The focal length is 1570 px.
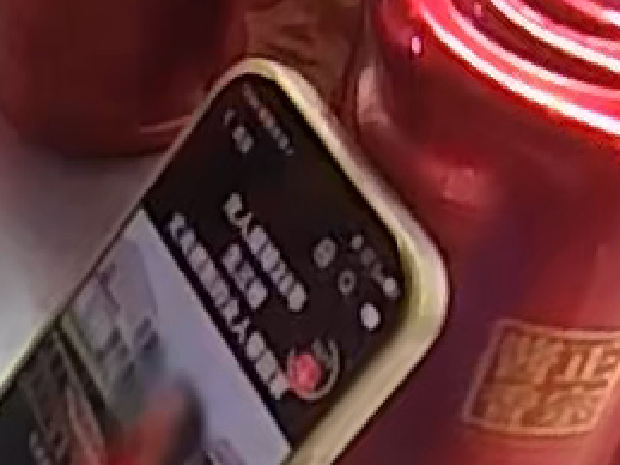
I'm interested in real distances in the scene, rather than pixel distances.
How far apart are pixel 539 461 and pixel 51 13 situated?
0.24 m

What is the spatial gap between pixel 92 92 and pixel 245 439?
0.22m

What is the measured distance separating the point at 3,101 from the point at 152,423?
216mm

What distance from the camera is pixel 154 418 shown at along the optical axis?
0.32 metres

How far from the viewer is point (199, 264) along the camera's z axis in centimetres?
31.4

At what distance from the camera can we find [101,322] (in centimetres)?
33.4

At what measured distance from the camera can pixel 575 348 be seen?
0.30m

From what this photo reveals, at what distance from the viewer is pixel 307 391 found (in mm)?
289

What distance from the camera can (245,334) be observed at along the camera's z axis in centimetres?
30.2

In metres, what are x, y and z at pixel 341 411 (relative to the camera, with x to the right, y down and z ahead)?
(0.006, 0.032, 0.282)

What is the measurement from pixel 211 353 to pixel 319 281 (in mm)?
31

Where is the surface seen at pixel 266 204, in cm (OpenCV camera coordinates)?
(-0.8, -0.5, 30.3)

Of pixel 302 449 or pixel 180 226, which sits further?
pixel 180 226

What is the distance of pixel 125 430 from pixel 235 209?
2.07 inches

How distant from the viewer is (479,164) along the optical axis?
0.947ft

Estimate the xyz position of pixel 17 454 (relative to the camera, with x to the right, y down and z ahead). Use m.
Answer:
(-0.065, 0.049, 0.346)

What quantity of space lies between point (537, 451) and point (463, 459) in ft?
0.05

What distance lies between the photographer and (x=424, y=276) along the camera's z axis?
0.28 meters

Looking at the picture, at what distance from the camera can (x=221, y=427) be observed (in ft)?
0.99
